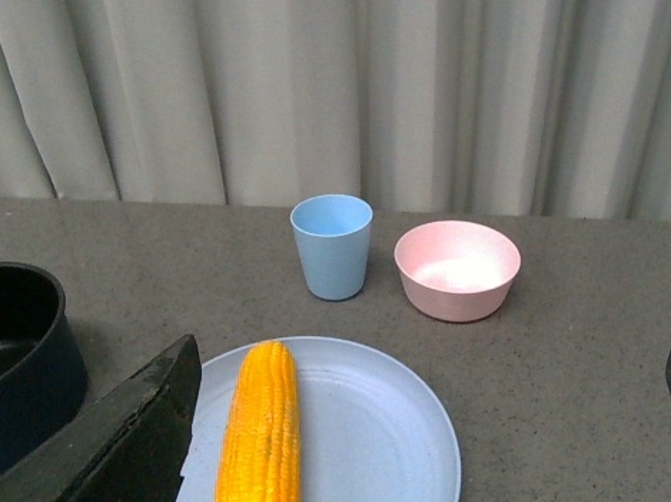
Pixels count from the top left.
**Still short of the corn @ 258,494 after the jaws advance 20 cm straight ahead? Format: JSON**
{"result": false}

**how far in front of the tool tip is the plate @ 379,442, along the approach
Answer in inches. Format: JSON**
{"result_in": 7.9}

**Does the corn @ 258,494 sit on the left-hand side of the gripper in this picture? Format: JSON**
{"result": true}

